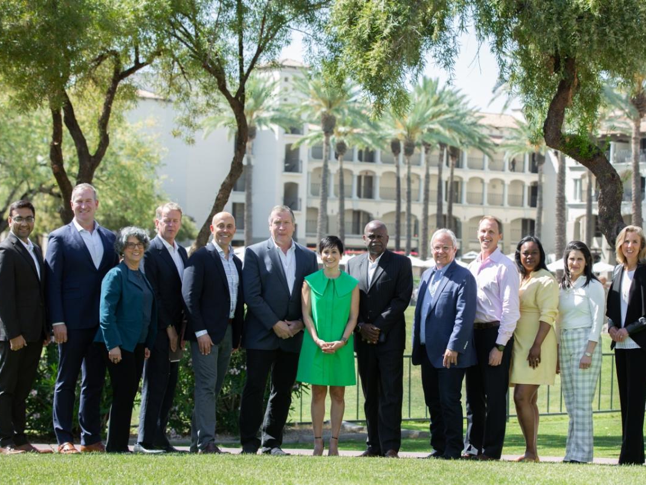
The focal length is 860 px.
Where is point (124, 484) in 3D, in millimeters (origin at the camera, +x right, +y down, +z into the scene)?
(-1338, 1629, 5774)

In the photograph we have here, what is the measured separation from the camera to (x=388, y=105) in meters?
12.0

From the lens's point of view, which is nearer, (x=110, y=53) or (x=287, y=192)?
(x=110, y=53)

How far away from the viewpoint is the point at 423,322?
316 inches

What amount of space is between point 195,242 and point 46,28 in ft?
13.3

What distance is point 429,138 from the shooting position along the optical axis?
179ft

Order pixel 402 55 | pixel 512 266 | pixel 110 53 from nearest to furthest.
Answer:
pixel 512 266 < pixel 402 55 < pixel 110 53

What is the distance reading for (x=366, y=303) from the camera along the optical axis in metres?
8.11

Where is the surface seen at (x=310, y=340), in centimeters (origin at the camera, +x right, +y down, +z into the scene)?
(-12, 91, 802)

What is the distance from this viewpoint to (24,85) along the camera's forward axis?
43.5 feet

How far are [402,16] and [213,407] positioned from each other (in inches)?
224

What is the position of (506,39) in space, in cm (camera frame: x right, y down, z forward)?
(238, -263, 1107)

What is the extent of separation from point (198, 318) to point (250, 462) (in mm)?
1530

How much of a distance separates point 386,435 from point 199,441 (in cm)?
175

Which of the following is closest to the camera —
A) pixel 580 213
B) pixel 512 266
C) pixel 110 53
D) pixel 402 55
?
pixel 512 266

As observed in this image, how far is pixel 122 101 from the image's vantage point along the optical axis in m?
17.2

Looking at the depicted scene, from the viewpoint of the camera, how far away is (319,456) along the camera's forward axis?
7.76 metres

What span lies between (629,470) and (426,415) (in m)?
6.97

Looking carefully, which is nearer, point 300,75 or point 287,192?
point 300,75

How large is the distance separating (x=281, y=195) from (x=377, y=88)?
61.9 m

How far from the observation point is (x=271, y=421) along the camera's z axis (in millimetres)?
8117

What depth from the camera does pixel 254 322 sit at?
317 inches
